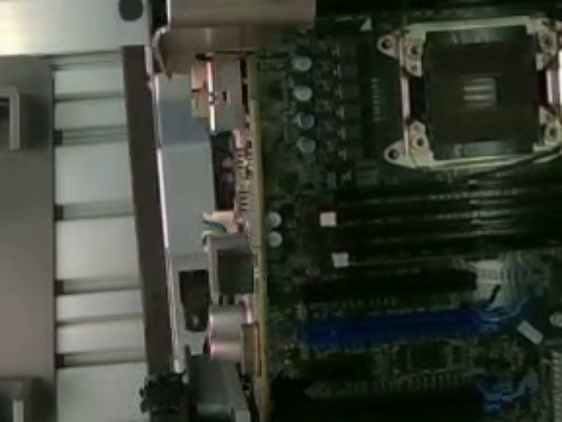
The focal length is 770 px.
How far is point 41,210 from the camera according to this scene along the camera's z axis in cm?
39.3

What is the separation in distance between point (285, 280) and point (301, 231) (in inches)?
1.03

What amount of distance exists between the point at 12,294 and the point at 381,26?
23.6 cm

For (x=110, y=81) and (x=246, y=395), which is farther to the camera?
(x=110, y=81)

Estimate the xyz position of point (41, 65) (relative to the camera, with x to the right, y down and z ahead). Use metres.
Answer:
(-0.124, -0.076, 0.387)

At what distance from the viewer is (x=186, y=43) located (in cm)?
14.0

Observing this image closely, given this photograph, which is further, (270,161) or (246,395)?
(270,161)

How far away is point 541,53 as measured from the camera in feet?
1.331

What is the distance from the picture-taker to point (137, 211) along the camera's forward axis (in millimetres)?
389

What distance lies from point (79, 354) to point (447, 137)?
224 mm

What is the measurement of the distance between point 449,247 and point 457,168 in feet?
0.132

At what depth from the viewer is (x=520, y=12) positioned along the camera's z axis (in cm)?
40.4

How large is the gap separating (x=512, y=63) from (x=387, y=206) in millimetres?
97

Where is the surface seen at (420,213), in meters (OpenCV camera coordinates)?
(0.070, 0.001, 0.403)

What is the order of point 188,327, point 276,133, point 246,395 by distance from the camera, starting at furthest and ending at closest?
point 276,133 > point 188,327 > point 246,395

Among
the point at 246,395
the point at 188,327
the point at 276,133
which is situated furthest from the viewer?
the point at 276,133

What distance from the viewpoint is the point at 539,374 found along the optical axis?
16.59 inches

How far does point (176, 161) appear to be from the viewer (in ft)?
0.783

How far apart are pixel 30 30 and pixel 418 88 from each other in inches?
8.00

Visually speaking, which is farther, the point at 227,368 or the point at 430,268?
the point at 430,268

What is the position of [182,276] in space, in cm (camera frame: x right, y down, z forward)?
(-3.1, 2.0, 24.2)

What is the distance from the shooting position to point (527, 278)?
41.7 centimetres

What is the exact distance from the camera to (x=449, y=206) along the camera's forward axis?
1.330ft
